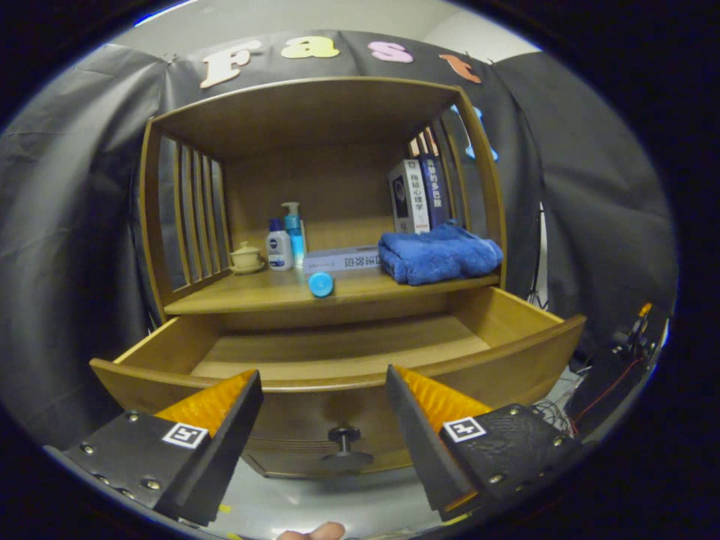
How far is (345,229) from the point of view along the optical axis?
0.678 m

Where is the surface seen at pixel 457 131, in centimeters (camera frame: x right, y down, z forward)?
(41.0, -62.0, 76.4)

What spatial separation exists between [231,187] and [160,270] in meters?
0.412

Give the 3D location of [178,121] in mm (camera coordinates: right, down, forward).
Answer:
(-336, -349, 293)

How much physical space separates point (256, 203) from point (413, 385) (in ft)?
2.201

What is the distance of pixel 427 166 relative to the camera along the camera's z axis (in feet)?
1.627

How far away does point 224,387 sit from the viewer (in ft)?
0.334

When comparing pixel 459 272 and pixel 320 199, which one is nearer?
pixel 459 272

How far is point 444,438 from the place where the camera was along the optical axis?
66 millimetres

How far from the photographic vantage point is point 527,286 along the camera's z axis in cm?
96.3

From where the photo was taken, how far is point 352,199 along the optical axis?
0.669m

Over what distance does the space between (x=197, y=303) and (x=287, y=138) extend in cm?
50.9

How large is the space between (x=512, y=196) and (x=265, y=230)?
952mm

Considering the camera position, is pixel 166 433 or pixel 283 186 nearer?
pixel 166 433

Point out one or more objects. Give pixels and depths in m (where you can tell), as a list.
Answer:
- countertop [258, 297]: 0.335 m
- blue pump bottle [293, 229]: 0.566 m
- wooden drawer [514, 352]
- flat box [342, 259]: 0.511 m
- folded blue towel [438, 256]: 0.330 m

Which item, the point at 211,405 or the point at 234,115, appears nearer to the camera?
the point at 211,405

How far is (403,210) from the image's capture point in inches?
23.38

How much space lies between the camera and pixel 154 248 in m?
0.298
